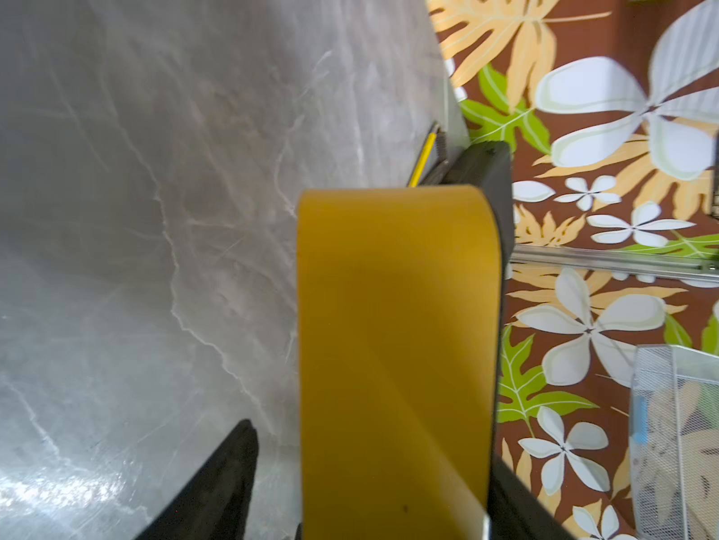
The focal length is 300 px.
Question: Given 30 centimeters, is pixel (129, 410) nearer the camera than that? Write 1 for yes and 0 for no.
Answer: 1

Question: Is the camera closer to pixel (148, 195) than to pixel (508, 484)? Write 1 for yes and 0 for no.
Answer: 0

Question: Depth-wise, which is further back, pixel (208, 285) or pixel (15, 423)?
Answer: Pixel (208, 285)

